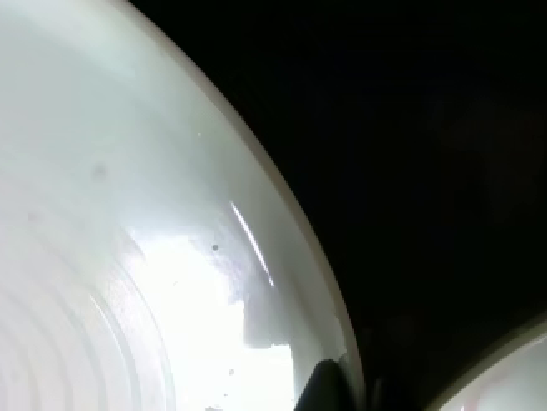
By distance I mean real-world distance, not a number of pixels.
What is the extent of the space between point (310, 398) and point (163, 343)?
3.8cm

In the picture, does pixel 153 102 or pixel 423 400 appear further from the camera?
pixel 423 400

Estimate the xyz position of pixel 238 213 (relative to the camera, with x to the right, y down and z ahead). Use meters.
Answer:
(-0.006, 0.002, 0.099)

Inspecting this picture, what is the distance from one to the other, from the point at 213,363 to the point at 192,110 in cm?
4.8

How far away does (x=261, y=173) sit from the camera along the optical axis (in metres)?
0.099

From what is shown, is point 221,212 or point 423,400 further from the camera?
point 423,400

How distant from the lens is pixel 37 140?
9.9 cm

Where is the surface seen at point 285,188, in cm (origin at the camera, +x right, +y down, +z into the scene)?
(0.3, -0.3, 10.3)

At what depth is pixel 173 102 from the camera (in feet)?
0.315

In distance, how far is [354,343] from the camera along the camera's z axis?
116 mm

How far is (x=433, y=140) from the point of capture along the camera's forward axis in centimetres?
10.0

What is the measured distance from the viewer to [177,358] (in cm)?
10.6

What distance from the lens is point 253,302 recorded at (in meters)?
0.104

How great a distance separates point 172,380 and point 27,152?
0.163ft

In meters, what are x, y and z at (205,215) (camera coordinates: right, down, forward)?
(-0.012, 0.002, 0.098)

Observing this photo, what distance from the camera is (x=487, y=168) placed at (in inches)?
3.92

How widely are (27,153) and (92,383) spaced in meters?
0.046

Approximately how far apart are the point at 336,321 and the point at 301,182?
3.1cm

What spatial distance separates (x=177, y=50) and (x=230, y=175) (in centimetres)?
2.3

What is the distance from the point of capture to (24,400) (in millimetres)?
114
